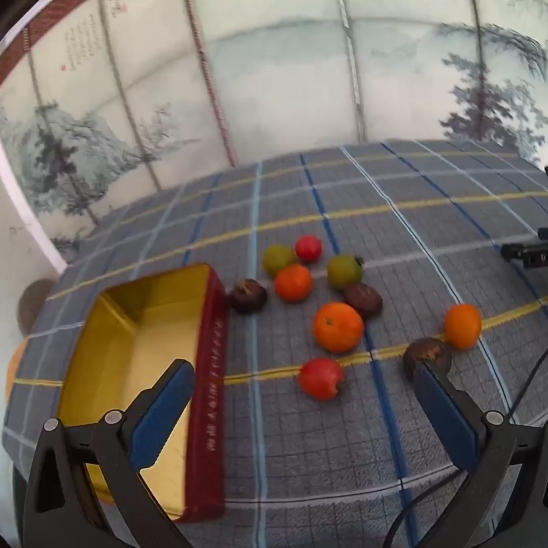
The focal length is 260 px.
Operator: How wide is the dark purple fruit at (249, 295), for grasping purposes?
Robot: roughly 3.6 cm
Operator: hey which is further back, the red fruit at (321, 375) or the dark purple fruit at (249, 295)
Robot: the dark purple fruit
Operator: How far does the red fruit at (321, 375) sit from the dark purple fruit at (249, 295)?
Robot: roughly 11.3 cm
